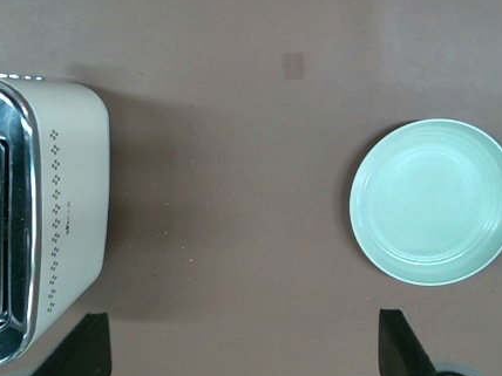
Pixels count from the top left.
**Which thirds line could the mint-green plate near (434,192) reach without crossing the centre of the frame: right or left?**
right

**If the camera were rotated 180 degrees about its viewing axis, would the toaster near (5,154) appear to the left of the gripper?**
no

